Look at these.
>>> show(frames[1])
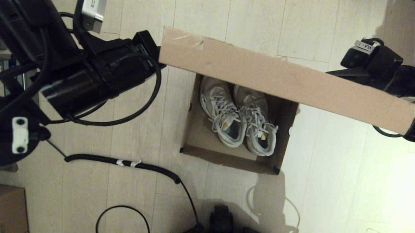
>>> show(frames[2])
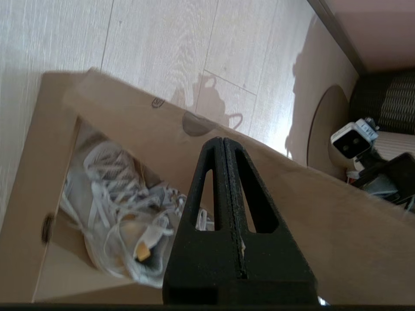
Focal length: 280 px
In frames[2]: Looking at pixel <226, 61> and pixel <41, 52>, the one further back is pixel <226, 61>.
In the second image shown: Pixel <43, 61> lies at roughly 34.9 centimeters from the camera.
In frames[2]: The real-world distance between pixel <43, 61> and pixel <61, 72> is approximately 4.1 centimeters.
